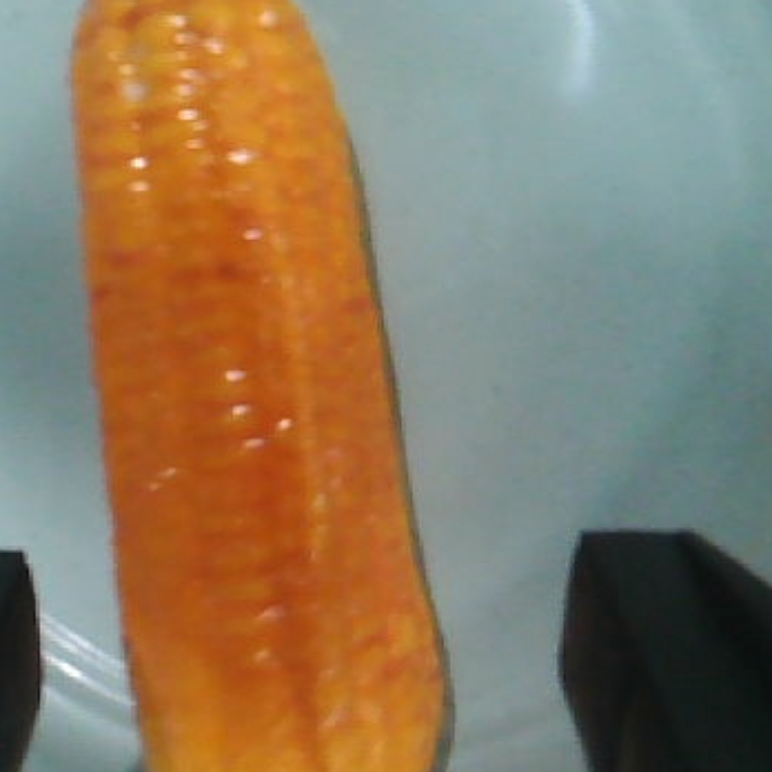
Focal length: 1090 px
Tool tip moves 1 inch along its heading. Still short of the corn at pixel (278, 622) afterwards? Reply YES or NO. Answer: NO
